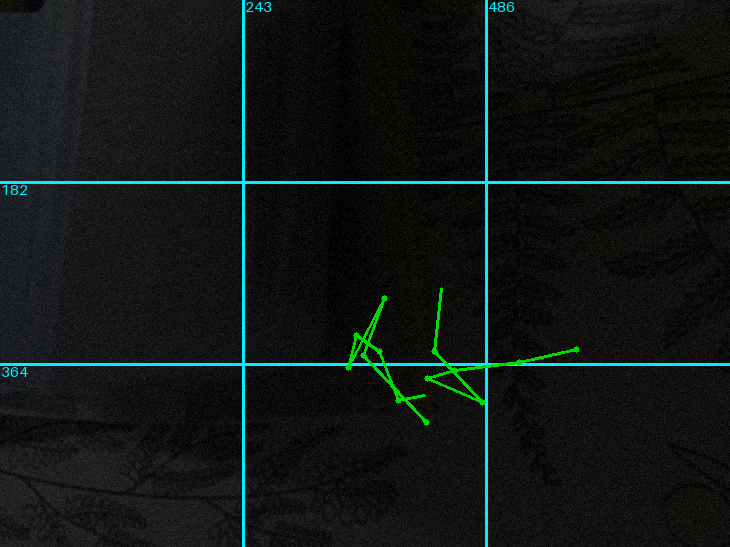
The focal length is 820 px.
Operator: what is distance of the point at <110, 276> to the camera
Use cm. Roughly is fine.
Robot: about 12 centimetres
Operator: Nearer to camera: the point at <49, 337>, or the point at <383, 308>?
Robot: the point at <383, 308>
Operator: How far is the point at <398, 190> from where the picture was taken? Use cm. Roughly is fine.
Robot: about 10 centimetres
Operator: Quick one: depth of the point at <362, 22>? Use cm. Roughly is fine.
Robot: about 10 centimetres
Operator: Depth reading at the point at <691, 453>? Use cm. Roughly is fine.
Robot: about 10 centimetres
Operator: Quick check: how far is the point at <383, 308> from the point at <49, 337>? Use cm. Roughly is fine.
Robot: about 7 centimetres
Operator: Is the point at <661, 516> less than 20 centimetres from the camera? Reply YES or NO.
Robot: YES
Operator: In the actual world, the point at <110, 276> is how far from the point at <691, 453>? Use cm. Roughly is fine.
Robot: about 8 centimetres
